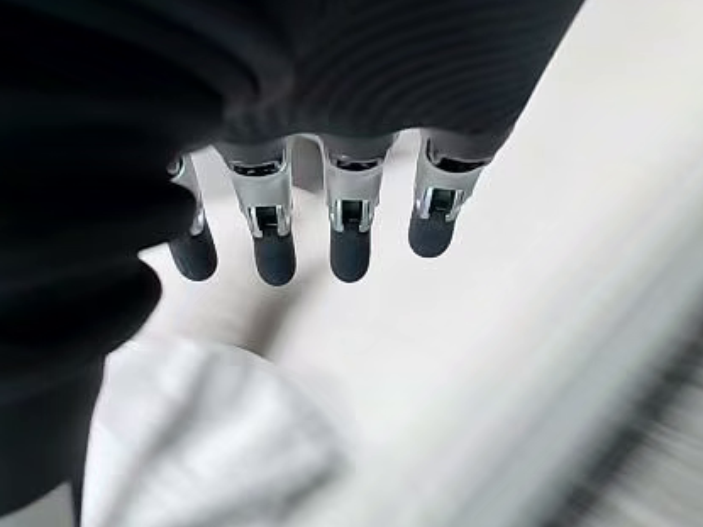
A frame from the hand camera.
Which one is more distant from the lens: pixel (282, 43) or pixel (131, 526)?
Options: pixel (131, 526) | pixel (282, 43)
pixel (131, 526)
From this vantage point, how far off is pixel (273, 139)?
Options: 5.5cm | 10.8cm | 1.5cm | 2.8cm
10.8cm
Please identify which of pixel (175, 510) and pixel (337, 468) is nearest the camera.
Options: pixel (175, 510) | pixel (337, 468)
pixel (175, 510)
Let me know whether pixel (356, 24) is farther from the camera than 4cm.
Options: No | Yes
Yes
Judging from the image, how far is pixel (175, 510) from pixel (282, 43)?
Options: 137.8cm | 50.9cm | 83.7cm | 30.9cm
30.9cm
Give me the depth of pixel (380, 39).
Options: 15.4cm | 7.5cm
7.5cm
